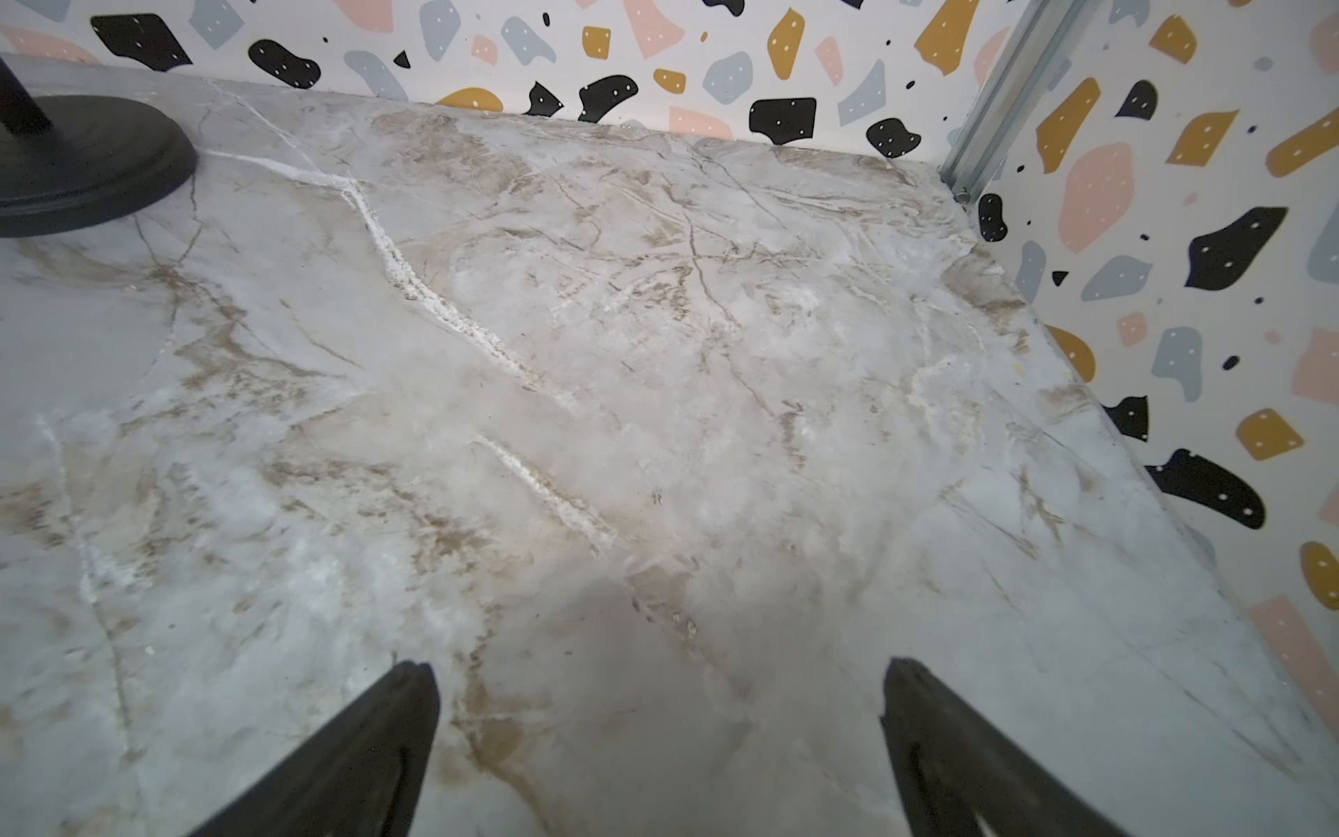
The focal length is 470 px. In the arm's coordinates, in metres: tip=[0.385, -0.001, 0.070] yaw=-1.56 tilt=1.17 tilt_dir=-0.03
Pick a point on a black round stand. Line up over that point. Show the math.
Black round stand: at (118, 158)
Spot straight below the gripper: (643, 733)
Error right in the picture ~ -0.282 m
Error up in the picture ~ 0.226 m
Picture right, in the arm's axes = (cos(yaw), sin(yaw)) = (cos(-1.56), sin(-1.56)) = (0.011, -1.000)
Picture up, in the arm's axes = (-sin(yaw), cos(yaw)) = (1.000, 0.011)
Move = error right * picture right + error up * picture up = -0.282 * (0.011, -1.000) + 0.226 * (1.000, 0.011) = (0.223, 0.284) m
New position = tip + move = (0.385, -0.001) + (0.223, 0.284) = (0.608, 0.283) m
Distance to move = sqrt(0.223**2 + 0.284**2) = 0.361 m
Lined up already (within 0.02 m)? 0.361 >= 0.02, so no
